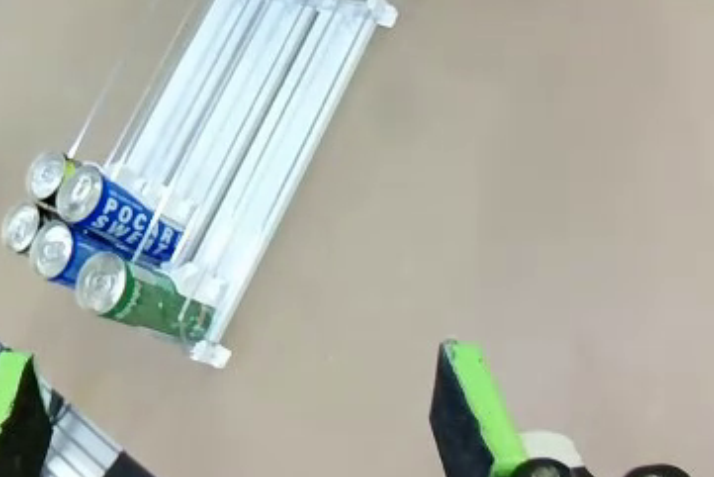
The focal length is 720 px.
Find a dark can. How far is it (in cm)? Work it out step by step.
Location: (91, 202)
Edge pixels: (104, 238), (134, 196)
Size in the image = sqrt((134 - 104)^2 + (238 - 196)^2) = 52 px
Real size ≈ 4.6 cm
Depth = focal length * real size / size in the image = 720 * 4.6 / 52 = 63.7 cm
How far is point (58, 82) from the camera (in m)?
0.926
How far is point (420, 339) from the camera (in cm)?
55.4
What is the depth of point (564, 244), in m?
0.523
